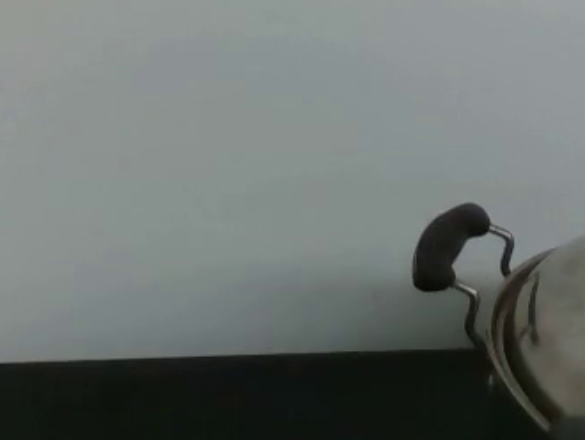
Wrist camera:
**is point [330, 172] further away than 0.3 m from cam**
yep

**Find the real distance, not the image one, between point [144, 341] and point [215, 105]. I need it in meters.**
roughly 0.180 m

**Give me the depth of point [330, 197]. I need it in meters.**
roughly 0.686 m

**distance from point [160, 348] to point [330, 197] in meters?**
roughly 0.159 m

